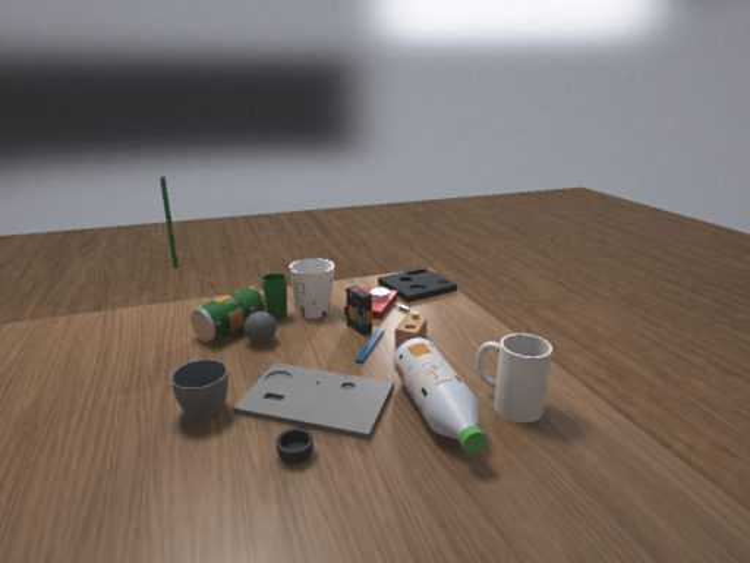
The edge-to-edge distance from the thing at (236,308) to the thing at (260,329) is 0.7 inches.
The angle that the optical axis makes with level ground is 22°.
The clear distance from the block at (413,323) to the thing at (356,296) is 2.1 inches.
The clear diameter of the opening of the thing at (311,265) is 3.1 inches.
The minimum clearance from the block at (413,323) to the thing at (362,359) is 1.3 inches.
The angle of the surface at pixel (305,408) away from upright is 90°.
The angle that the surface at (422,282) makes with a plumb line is 87°.
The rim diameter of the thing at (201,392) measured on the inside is 2.7 inches.
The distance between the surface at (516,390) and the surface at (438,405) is 4.5 inches.
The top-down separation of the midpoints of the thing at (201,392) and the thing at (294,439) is 6.4 inches.
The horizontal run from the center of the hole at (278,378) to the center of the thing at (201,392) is 4.4 inches.
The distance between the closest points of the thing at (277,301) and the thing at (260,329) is 2.1 inches.
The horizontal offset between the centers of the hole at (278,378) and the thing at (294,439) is 6.3 inches.
